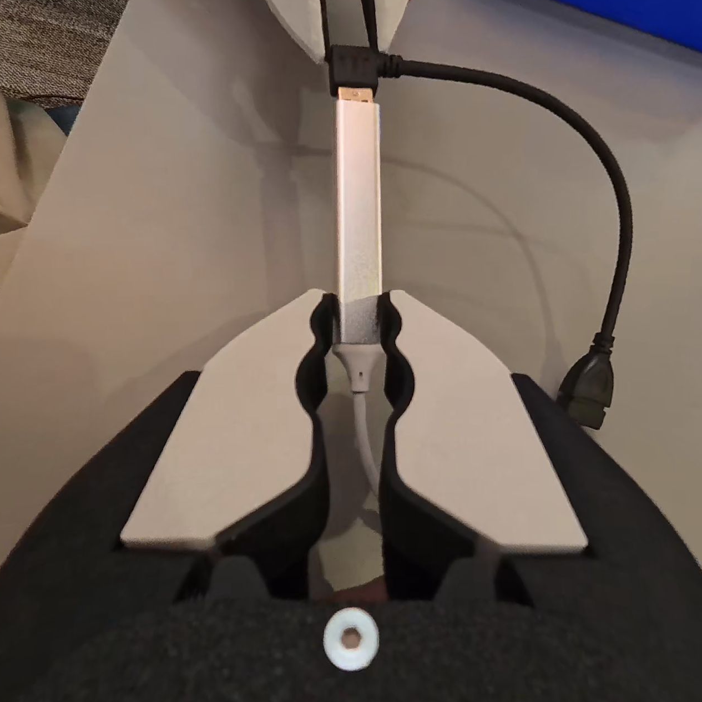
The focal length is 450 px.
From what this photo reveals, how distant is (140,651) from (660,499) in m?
0.219

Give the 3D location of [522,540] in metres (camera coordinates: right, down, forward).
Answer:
(0.024, 0.026, 0.064)

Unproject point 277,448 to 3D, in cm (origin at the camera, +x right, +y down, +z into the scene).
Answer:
(-1.3, 1.6, 7.8)

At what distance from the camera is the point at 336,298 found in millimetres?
144

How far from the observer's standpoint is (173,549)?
64mm

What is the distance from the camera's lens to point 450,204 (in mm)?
230

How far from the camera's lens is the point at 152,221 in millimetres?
191

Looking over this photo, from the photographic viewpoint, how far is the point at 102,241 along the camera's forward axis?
0.183 m

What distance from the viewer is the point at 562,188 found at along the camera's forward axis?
9.93 inches

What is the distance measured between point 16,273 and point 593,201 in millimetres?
287

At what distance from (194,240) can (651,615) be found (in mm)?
190

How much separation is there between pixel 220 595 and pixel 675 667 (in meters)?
0.054

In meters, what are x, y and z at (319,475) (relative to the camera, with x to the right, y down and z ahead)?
(-0.005, 0.020, 0.075)

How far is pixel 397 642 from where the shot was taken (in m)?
0.051

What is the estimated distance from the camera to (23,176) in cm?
30.1

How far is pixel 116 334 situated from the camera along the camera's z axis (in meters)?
0.172
